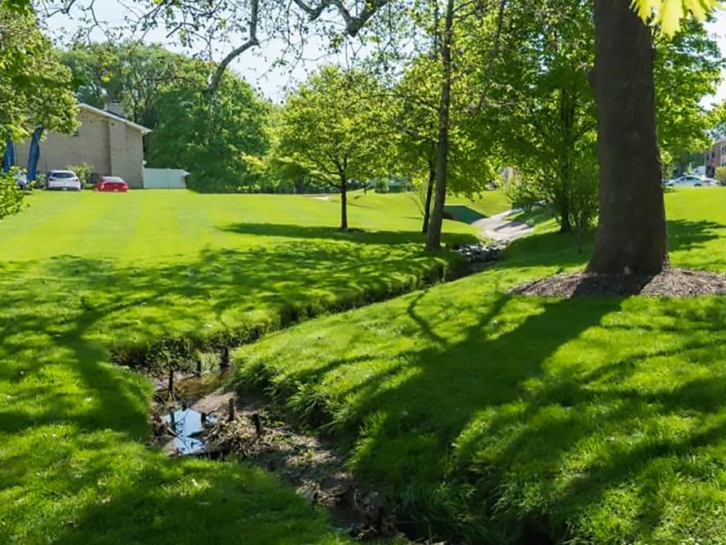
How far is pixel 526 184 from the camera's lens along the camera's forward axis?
68.4 ft

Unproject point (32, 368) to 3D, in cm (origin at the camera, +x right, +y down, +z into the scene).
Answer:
(-390, 113, 758)

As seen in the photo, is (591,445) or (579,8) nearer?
(591,445)

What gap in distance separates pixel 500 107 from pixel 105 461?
50.7 ft

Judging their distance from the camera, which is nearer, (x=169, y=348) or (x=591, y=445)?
(x=591, y=445)

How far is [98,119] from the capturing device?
46669 millimetres

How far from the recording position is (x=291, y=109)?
2642 cm

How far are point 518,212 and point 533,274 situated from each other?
112 ft

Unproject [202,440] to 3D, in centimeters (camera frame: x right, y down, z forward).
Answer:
(-161, 169, 648)

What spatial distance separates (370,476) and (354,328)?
403 cm

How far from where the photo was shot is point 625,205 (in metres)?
8.97

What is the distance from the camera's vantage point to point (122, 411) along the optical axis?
21.9 feet

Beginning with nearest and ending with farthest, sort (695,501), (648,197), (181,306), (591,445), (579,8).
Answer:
(695,501), (591,445), (648,197), (181,306), (579,8)

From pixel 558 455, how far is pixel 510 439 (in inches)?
18.2

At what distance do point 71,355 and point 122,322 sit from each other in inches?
67.7

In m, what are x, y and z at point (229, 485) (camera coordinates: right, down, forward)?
(-1.03, 1.65, 4.99)

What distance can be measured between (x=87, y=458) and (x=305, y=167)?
23.9 meters

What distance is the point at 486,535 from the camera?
4410 mm

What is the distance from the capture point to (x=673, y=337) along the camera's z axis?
693cm

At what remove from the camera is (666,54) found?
18963mm

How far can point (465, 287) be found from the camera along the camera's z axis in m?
11.8

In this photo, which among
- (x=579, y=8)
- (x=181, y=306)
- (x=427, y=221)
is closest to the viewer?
(x=181, y=306)

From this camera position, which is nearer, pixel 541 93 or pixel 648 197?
pixel 648 197
